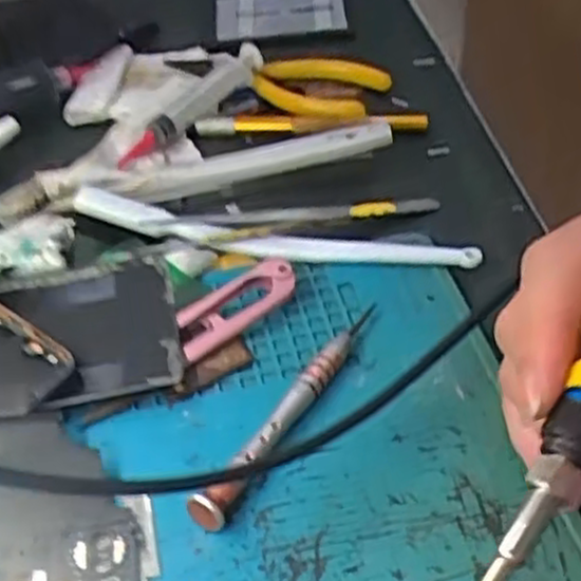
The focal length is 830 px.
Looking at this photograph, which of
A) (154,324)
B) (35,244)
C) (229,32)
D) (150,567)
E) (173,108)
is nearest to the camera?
(150,567)

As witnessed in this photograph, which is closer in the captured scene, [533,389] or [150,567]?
[533,389]

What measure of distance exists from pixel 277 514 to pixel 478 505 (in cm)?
6.5

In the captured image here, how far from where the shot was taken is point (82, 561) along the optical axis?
0.25 meters

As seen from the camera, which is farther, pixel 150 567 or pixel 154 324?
pixel 154 324

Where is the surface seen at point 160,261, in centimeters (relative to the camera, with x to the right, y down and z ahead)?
(-5.4, -1.1, 34.6)

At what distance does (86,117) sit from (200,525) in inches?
10.52

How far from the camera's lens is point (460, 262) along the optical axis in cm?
34.4

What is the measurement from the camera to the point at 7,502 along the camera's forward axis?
26.4 cm

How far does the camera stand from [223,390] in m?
0.31

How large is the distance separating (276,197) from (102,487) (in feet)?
0.71

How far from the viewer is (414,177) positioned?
405 mm

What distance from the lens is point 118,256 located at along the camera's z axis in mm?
349

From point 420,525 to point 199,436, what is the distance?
8.4cm

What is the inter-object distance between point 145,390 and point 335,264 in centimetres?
10.0

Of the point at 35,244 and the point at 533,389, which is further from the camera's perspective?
the point at 35,244

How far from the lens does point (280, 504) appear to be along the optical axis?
0.27 m

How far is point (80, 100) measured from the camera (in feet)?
1.47

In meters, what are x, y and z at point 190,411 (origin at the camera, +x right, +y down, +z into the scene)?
(-0.037, 0.044, 0.299)

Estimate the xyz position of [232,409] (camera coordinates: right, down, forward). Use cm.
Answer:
(-2.1, 4.3, 29.8)

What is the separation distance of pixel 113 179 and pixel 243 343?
0.13 meters

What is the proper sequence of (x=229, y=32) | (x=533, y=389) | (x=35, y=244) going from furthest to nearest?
(x=229, y=32) → (x=35, y=244) → (x=533, y=389)

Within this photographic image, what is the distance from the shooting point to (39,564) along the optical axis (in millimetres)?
250
